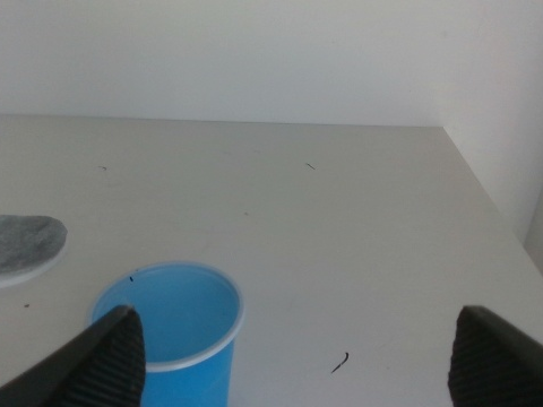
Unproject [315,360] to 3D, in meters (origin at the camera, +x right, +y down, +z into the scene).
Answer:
(0.027, 0.098, 0.320)

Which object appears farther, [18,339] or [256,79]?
[256,79]

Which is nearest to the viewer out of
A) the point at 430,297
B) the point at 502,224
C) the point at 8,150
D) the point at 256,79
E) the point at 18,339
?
the point at 18,339

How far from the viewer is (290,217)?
463 mm

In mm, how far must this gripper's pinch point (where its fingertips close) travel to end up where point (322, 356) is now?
215

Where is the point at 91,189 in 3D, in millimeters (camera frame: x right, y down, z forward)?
(-173, -14, 494)

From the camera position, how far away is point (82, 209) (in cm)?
46.3

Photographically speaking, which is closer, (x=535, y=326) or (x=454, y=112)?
(x=535, y=326)

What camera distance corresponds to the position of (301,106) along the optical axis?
2.101 ft

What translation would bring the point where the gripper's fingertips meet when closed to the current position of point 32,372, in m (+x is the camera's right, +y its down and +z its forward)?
(-0.046, -0.004, -0.034)

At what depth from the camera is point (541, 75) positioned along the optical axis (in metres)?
0.630

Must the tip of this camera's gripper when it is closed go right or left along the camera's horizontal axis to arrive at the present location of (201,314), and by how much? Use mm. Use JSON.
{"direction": "left", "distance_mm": 42}

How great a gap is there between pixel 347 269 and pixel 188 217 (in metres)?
0.151

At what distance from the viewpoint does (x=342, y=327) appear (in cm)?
34.4

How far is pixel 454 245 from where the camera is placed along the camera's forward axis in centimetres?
43.2

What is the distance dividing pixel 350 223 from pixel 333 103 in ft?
0.764

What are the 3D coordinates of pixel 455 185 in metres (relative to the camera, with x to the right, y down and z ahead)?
(0.187, -0.018, 0.522)

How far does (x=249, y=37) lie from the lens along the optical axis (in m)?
0.591

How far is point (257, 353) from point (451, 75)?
0.456m

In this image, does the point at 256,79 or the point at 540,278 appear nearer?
the point at 540,278

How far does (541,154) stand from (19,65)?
2.193ft

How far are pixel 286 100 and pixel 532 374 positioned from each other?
1.877 ft

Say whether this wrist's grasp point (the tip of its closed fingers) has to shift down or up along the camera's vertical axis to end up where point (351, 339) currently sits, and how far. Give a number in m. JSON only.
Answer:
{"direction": "down", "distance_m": 0.058}

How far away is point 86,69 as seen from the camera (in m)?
0.604

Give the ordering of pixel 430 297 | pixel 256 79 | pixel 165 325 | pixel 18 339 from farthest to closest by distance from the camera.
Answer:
pixel 256 79
pixel 430 297
pixel 18 339
pixel 165 325

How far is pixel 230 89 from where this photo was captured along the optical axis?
2.049 feet

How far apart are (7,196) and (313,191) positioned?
0.948 feet
